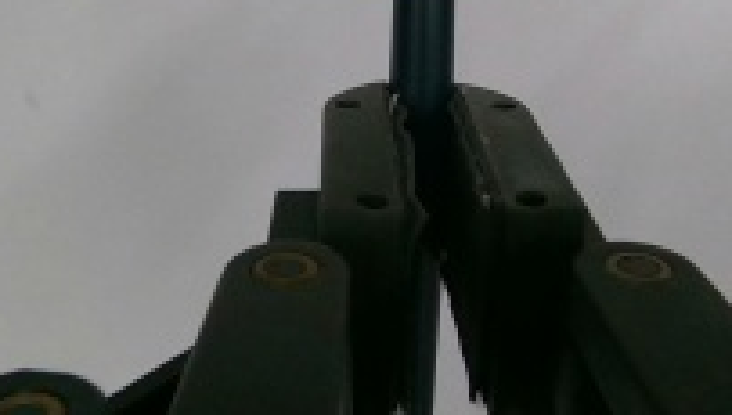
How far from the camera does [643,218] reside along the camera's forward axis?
182 mm

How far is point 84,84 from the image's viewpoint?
0.176 metres

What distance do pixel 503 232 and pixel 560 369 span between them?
0.016 m

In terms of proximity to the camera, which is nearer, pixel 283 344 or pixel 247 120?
pixel 283 344

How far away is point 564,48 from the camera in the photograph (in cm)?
17.3

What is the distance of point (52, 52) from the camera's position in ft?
0.571

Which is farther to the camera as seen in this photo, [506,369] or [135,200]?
[135,200]

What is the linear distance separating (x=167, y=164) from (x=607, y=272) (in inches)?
5.01

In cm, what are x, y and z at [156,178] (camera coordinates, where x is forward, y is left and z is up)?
(18.1, 4.8, 0.7)

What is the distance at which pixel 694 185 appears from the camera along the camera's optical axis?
180mm

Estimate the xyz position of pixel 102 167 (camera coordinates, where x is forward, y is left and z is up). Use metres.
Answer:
(0.180, 0.060, 0.009)

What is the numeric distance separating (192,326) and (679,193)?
11.9 centimetres

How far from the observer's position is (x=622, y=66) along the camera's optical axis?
0.571ft

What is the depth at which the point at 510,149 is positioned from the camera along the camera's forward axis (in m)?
0.087

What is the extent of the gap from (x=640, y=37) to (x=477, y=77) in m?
0.037

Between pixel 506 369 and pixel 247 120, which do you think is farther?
pixel 247 120

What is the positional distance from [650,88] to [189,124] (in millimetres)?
105

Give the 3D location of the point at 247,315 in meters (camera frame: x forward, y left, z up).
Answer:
(0.067, 0.010, -0.009)

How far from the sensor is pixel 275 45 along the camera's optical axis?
173mm

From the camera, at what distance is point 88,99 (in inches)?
6.95
